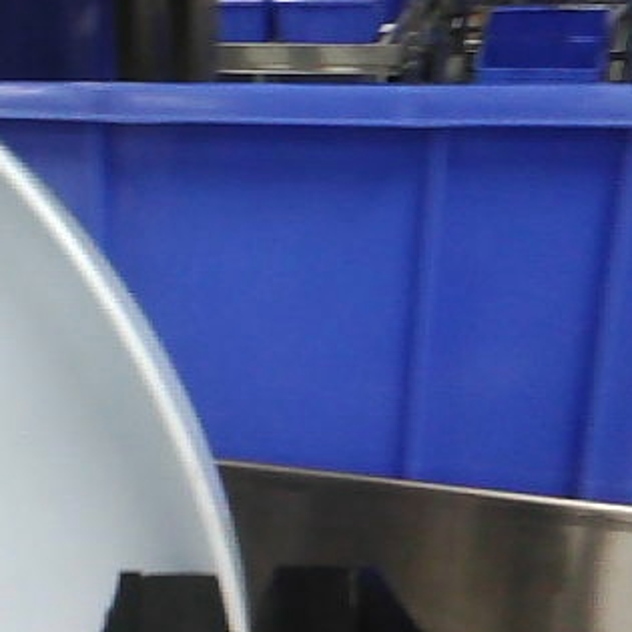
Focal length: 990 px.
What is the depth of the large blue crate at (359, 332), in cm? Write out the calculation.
Real span ≈ 14.7 cm
Edges: (359, 87), (359, 470)
Span in the image = 470 − 87 = 383 px
Depth = focal length × real span / span in the image = 990 × 14.7 / 383 = 38.0 cm
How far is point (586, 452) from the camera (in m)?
0.371
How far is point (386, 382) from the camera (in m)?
0.379
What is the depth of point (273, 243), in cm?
36.9
